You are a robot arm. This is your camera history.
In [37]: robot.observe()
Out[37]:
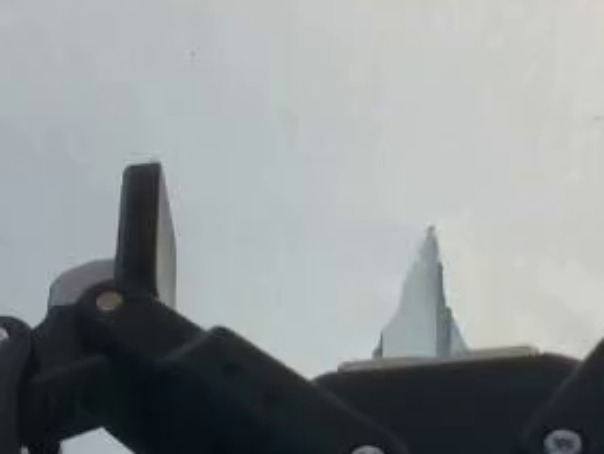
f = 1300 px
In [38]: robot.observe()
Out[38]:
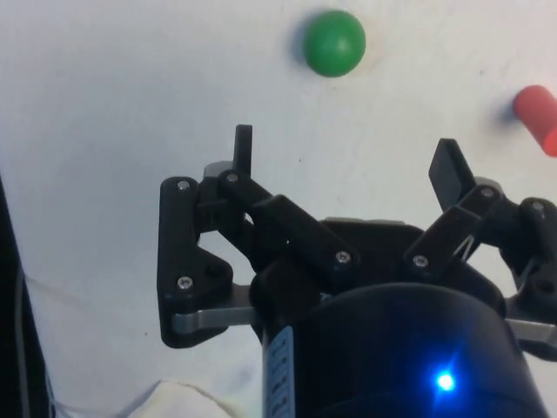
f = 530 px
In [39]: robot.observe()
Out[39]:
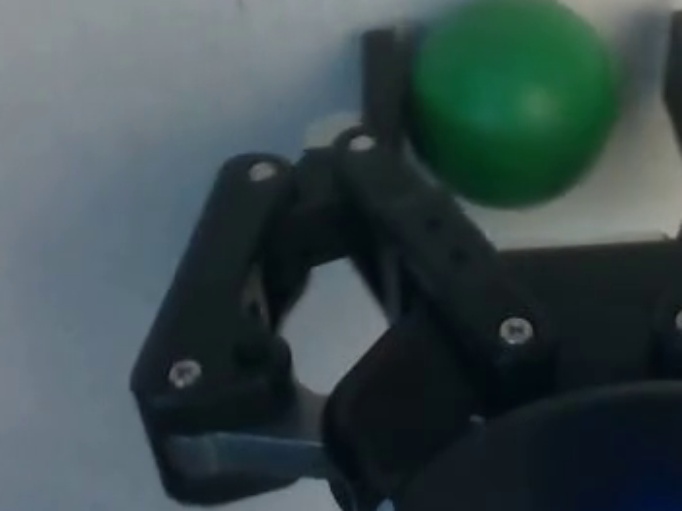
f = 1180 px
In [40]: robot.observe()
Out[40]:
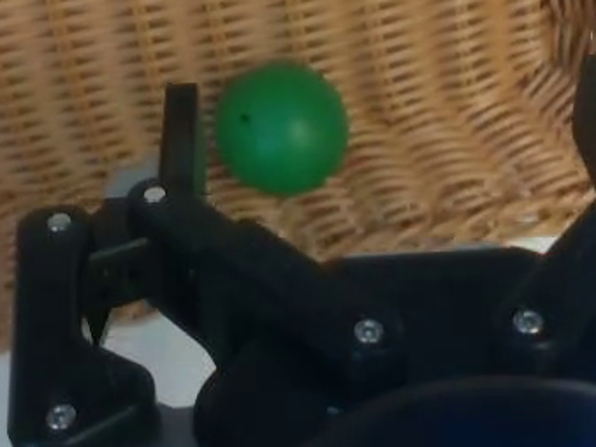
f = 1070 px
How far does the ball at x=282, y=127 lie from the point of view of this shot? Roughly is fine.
About 344 mm
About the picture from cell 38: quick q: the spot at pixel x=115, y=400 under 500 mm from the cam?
Nope
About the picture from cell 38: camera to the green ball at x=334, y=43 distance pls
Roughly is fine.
About 354 mm
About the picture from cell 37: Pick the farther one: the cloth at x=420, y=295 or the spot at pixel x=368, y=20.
The cloth at x=420, y=295
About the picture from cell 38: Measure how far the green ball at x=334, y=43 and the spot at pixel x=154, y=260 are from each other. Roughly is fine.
About 288 mm
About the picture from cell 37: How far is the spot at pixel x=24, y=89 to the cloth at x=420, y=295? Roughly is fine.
About 244 mm
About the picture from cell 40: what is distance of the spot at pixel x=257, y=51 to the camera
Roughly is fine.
About 371 mm
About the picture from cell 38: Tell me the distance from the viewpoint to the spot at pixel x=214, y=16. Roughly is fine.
About 379 mm
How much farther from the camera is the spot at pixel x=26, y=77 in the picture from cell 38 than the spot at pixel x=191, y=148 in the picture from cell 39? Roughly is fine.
139 mm
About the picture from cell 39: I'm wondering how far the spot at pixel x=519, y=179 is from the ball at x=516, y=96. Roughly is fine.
About 18 mm
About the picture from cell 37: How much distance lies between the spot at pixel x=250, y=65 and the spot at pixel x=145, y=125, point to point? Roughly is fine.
About 63 mm
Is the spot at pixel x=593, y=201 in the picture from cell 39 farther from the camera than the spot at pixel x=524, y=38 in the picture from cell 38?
Nope
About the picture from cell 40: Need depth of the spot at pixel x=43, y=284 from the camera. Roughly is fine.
About 161 mm
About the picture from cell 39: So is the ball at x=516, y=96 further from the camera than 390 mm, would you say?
Nope
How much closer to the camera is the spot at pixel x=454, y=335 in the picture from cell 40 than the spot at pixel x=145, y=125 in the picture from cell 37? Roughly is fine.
511 mm
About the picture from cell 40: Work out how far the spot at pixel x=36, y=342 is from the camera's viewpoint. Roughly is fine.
About 151 mm
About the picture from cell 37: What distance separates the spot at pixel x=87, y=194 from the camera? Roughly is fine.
About 682 mm
